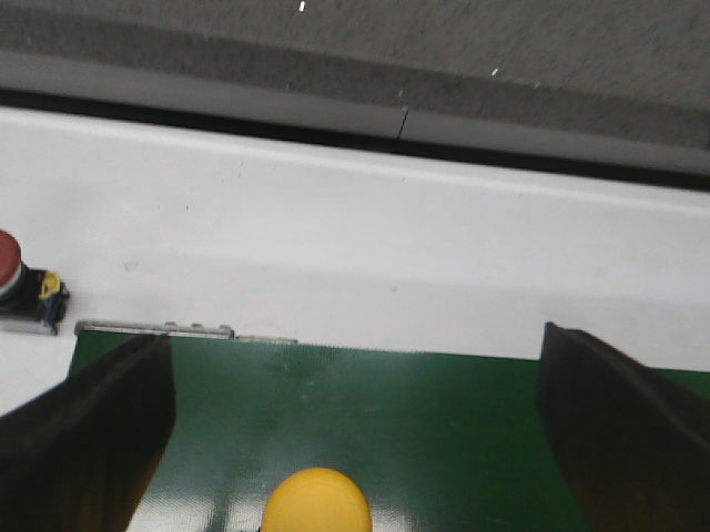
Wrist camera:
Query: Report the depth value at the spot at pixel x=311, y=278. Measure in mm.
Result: 382 millimeters
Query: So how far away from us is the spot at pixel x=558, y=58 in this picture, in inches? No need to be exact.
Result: 15 inches
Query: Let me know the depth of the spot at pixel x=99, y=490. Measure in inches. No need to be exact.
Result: 3 inches
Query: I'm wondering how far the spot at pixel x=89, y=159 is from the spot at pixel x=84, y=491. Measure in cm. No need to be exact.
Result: 38 centimeters
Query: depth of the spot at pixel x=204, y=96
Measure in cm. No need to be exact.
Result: 40 centimeters
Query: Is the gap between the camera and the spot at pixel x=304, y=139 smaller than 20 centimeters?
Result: Nope
